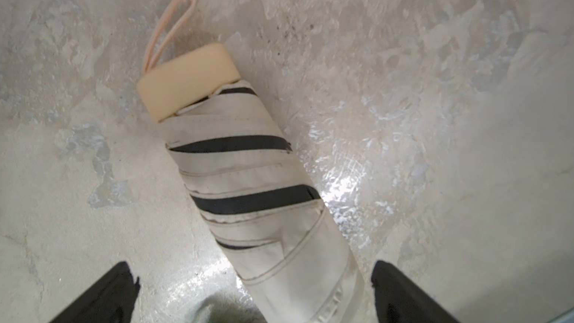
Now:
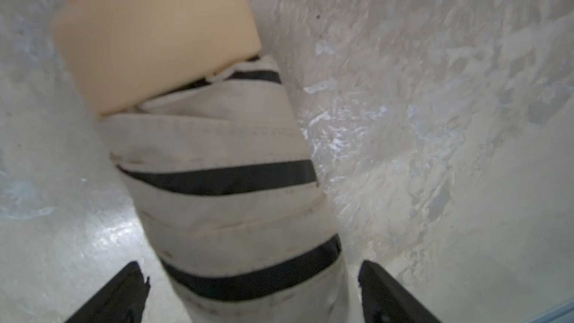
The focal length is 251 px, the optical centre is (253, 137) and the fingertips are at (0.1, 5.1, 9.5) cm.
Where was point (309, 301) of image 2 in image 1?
[285, 220]
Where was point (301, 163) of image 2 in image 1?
[271, 137]
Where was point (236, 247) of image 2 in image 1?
[232, 181]
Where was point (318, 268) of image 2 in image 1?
[290, 201]
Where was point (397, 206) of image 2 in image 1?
[379, 177]
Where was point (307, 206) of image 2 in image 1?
[277, 161]
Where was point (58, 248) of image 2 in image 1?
[141, 227]
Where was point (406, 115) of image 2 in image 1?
[362, 103]
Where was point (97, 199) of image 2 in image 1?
[161, 191]
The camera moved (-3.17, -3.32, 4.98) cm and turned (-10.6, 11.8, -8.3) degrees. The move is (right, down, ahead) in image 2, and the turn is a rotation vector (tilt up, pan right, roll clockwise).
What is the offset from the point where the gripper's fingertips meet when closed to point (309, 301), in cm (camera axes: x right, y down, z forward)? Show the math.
Match in image 1: (285, 220)
Lens distortion: small
Without the rotation = (285, 220) rotated by (10.6, -11.8, 8.3) degrees = (224, 171)
Shift in y = 171 - 301 = -130 px
Pixels from centre = 171 - 137 = 34 px
Depth = (focal length · move down - pixels from centre · move ahead) / shift = (251 · (-3.32) - 34 · 4.98) / (-130) = (-833.32 - 169.32) / (-130) = -1002.64 / (-130) = 7.7 cm
Right of the camera ≈ 1.7 cm
Down from the camera ≈ 4.7 cm
From the fingertips = (right, down, depth) - fingertips = (1.7, 4.7, 7.7) - (0.1, 5.1, 9.5) = (1.6, -0.4, -1.8) cm
Would closing now pinch that exact spot? maybe
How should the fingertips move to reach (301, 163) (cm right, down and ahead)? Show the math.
Match in image 1: (271, 137)
Lens distortion: small
Without the rotation = (271, 137) rotated by (10.6, -11.8, 8.3) degrees = (222, 89)
Shift in x = 222 - 301 = -79 px
Pixels from centre = 222 - 253 = -31 px
Depth = (focal length · move right - pixels from centre · move ahead) / shift = (251 · (-3.17) - (-31) · 4.98) / (-79) = (-795.67 - (-154.38)) / (-79) = -641.29 / (-79) = 8.1 cm
Right of the camera = (x - centre x) · depth / focal length = (301 - 253) · 8.1 / 251 = 1.5 cm
Down from the camera = (y - centre y) · depth / focal length = (163 - 137) · 8.1 / 251 = 0.8 cm
From the fingertips = (right, down, depth) - fingertips = (1.5, 0.8, 8.1) - (0.1, 5.1, 9.5) = (1.4, -4.3, -1.4) cm
Would closing now pinch that exact spot? no
